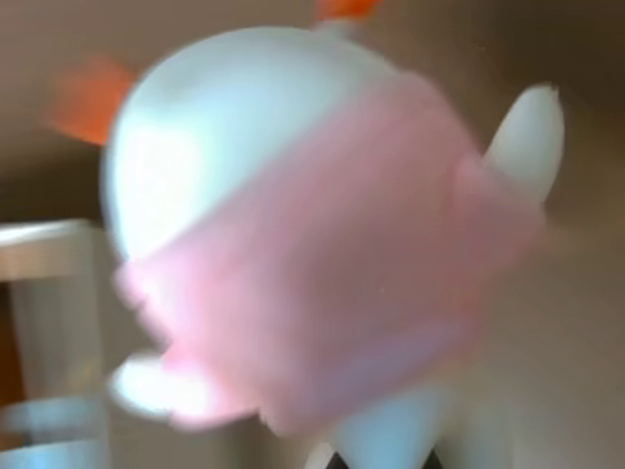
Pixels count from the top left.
What depth would a depth sensor at the camera report for the surface at (618,296)?
Answer: About 23.3 cm.
how far is the surface at (618,296) from the surface at (607,370) in real life
Answer: I get 3.0 cm.
Based on this photo, what's the distance between the surface at (8,387) and the surface at (123,72)?
Answer: Roughly 16.4 cm in a straight line.
